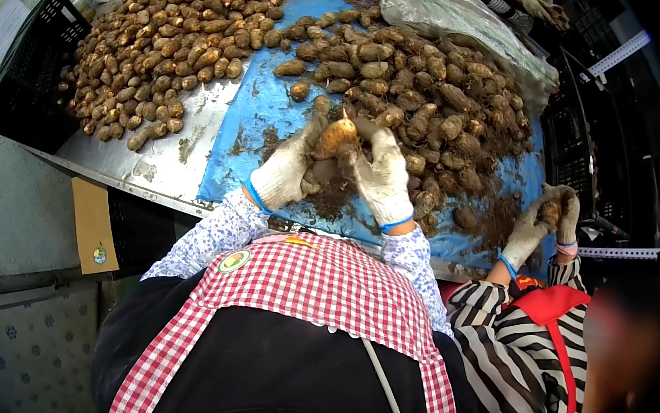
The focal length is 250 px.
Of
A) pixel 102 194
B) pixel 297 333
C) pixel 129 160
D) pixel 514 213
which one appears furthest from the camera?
pixel 102 194

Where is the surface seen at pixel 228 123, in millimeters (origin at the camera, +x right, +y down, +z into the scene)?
(-229, -190, 506)

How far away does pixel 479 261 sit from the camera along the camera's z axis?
534mm

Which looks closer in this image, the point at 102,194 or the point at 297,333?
the point at 297,333

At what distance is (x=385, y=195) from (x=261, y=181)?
0.164 meters

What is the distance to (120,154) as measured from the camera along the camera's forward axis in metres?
0.471

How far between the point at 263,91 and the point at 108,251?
0.793 m

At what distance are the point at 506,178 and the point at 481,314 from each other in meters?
0.414

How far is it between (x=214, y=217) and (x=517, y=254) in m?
0.520

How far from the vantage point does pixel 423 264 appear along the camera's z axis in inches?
13.05

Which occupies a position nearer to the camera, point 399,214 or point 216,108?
point 399,214

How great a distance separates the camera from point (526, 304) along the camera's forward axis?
31.4 centimetres

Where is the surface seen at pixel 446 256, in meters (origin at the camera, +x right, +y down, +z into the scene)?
(0.278, 0.117, 0.531)

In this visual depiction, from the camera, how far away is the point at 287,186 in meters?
0.334

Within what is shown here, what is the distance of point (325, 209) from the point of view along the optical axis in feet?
1.646

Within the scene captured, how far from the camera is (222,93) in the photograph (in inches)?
20.33

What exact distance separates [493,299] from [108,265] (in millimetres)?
1141

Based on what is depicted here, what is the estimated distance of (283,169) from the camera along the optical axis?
12.49 inches

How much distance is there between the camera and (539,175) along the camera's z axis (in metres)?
0.603

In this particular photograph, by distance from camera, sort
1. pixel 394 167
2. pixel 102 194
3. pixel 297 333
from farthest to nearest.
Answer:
pixel 102 194
pixel 394 167
pixel 297 333

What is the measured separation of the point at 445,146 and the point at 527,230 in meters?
0.231

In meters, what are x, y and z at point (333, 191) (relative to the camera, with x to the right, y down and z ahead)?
(0.006, -0.031, 0.504)

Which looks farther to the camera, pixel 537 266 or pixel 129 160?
pixel 537 266
